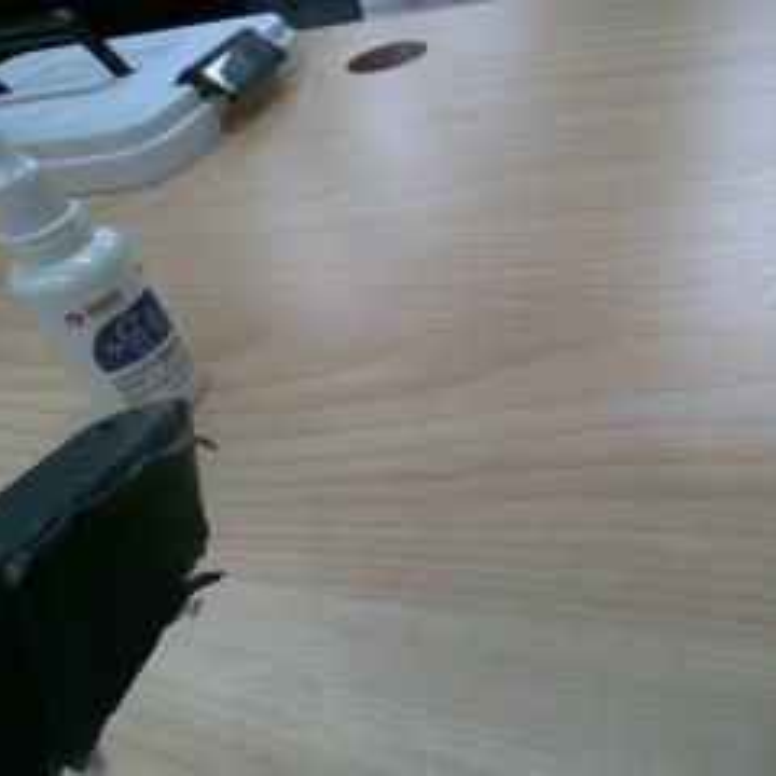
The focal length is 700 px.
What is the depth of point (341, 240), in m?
0.260
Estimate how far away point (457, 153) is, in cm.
29.5
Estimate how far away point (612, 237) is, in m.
0.222
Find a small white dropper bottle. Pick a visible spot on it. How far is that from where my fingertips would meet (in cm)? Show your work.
Where the fingertips would meet: pixel (519, 441), depth ~ 11.2 cm
Small white dropper bottle: pixel (88, 282), depth ~ 17.3 cm
Ahead = object depth - fingertip depth = 17.3 - 11.2 = 6.1 cm
Right of the fingertips ~ -10.2 cm
Down from the fingertips ~ -3.5 cm
Distance = sqrt(ahead**2 + right**2 + down**2) = sqrt(6.1**2 + (-10.2)**2 + (-3.5)**2) = 12.4 cm
